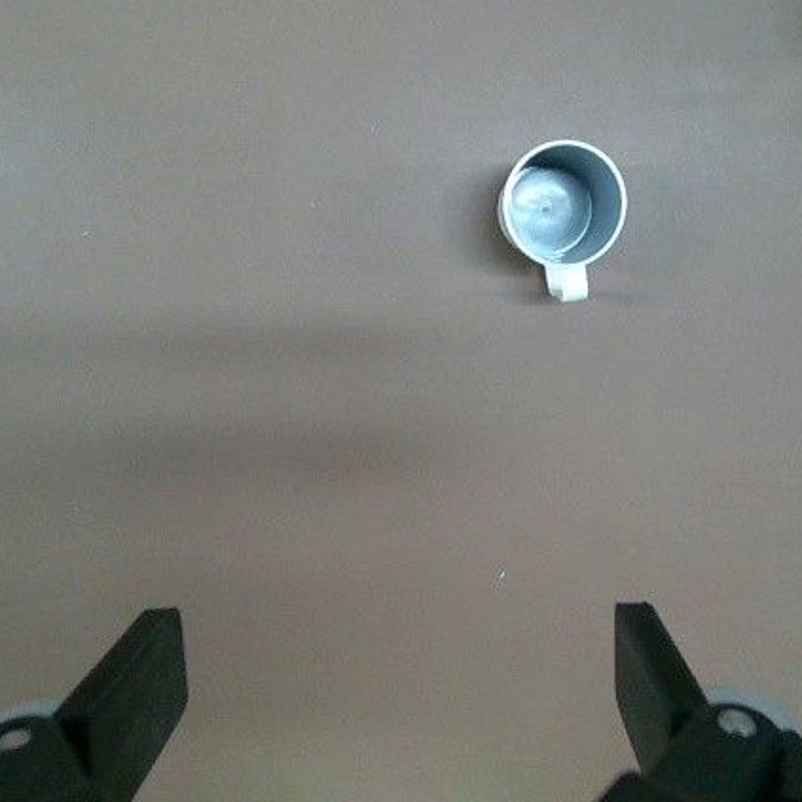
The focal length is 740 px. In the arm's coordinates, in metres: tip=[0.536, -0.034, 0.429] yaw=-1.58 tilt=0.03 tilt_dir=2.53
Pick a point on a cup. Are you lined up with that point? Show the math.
Cup: pixel (562, 209)
Going straight down, the gripper lands at: (441, 348)
Error right in the picture ≈ 0.094 m
Error up in the picture ≈ 0.108 m
Picture right, in the arm's axes = (cos(yaw), sin(yaw)) = (cos(-1.58), sin(-1.58)) = (-0.009, -1.000)
Picture up, in the arm's axes = (-sin(yaw), cos(yaw)) = (1.000, -0.009)
Move = error right · picture right + error up · picture up = 0.094 · (-0.009, -1.000) + 0.108 · (1.000, -0.009) = (0.107, -0.095) m
Target = tip + move = (0.536, -0.034) + (0.107, -0.095) = (0.643, -0.129) m
Distance to move = √(0.107² + (-0.095)²) = 0.143 m
Lined up (within 0.02 m)? 0.143 ≥ 0.02, so no
